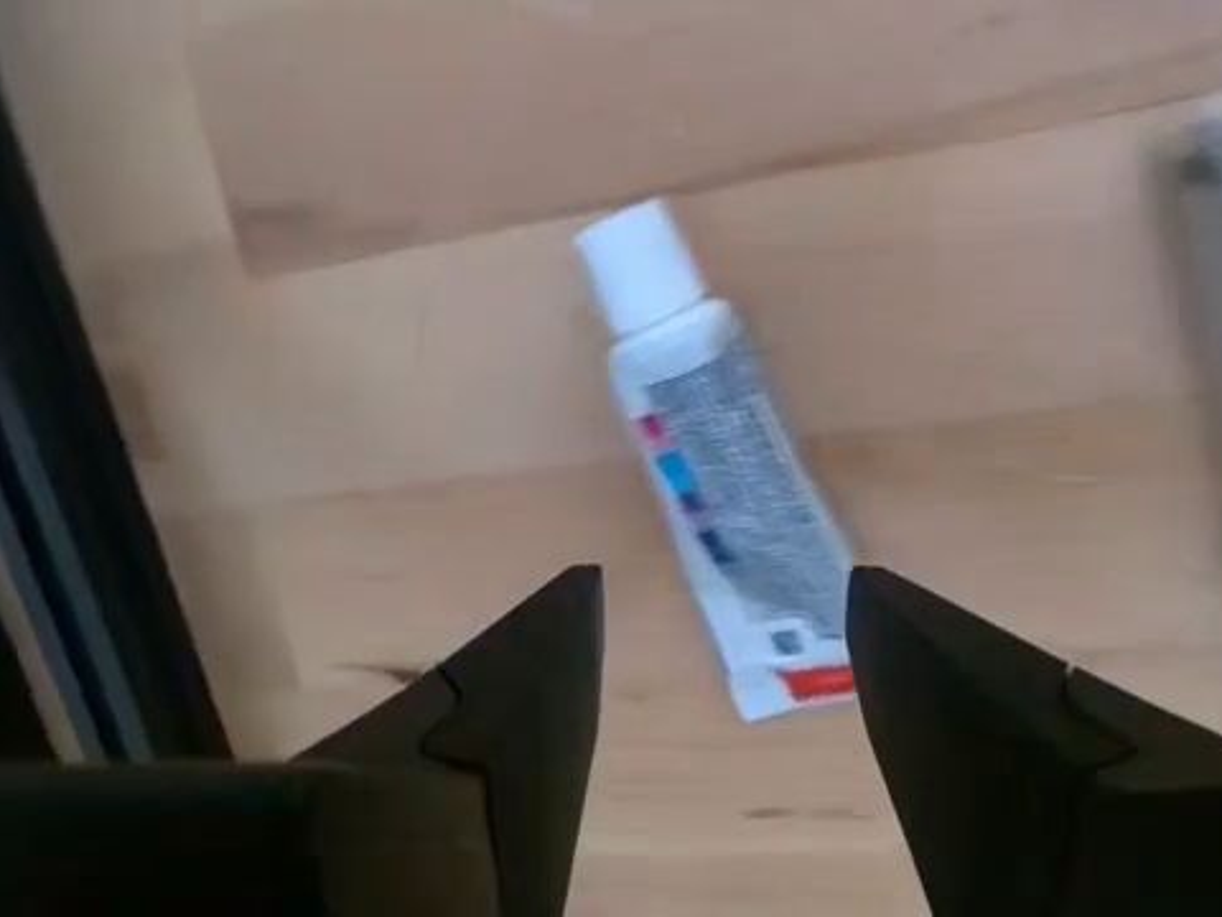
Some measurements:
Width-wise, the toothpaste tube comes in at 2.5 centimeters.
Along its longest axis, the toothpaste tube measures 10.4 centimeters.
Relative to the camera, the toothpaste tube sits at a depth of 14.6 centimeters.
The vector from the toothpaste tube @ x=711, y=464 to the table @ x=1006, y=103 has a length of 7.6 centimeters.
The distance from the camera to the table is 13.2 centimeters.
